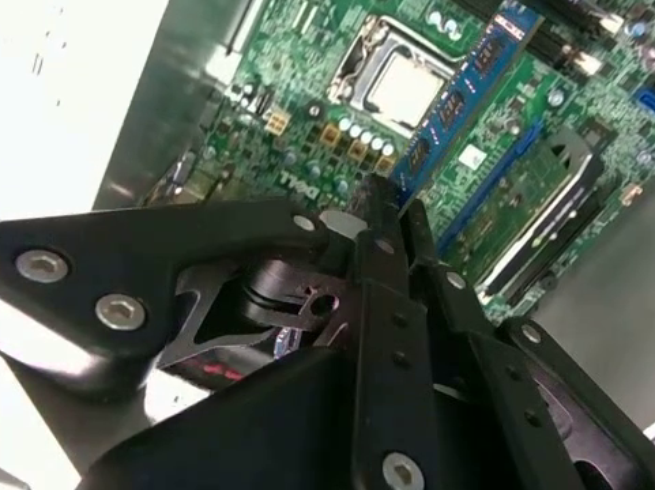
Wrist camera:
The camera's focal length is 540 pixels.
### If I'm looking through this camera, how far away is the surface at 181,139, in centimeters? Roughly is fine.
Roughly 31cm.

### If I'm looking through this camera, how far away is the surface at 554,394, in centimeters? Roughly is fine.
Roughly 11cm.

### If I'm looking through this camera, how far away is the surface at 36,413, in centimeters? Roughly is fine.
Roughly 7cm.

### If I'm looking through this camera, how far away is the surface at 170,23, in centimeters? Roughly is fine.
Roughly 18cm.

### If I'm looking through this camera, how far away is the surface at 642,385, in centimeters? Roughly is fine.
Roughly 25cm.

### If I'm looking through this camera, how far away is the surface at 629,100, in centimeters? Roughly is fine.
Roughly 29cm.

